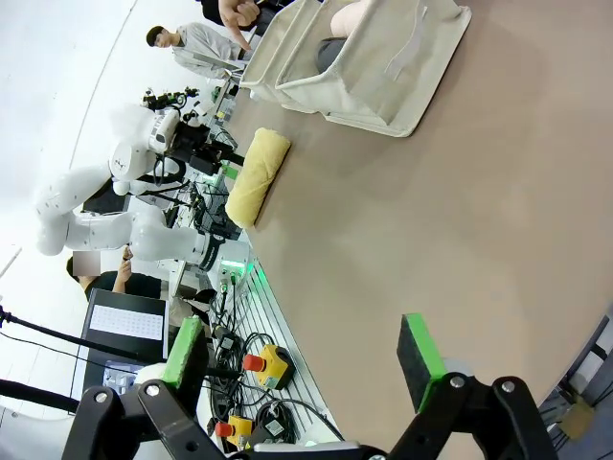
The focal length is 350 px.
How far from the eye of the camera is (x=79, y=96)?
3.592 m

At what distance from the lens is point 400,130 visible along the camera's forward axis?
0.410 m

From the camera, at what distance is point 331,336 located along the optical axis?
16.86 inches

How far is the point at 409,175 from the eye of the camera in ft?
1.302

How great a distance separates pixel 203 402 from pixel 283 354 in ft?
1.642

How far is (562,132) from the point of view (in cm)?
23.2

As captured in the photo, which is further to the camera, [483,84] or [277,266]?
[277,266]

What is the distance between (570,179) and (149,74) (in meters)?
4.748

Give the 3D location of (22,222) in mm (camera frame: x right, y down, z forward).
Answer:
(-3810, -187, 3533)

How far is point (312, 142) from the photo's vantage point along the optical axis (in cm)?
66.6

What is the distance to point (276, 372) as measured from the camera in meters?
0.727

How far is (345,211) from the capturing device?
1.618ft

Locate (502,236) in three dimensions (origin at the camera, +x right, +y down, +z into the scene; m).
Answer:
(0.168, -0.001, 0.268)

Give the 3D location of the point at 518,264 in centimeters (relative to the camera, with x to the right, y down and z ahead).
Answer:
(17.2, 2.3, 24.7)

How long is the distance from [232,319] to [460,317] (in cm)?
94.0

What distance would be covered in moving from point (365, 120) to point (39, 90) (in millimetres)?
4944

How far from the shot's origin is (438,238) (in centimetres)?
33.3

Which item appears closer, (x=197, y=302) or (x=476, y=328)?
(x=476, y=328)

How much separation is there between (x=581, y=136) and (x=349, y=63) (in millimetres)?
249

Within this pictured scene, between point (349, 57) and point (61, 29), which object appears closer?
point (349, 57)

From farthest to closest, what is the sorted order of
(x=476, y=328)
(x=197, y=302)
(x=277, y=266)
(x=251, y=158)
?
(x=197, y=302) → (x=251, y=158) → (x=277, y=266) → (x=476, y=328)

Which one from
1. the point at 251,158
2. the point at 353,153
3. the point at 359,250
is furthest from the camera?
the point at 251,158

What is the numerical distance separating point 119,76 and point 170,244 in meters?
3.969
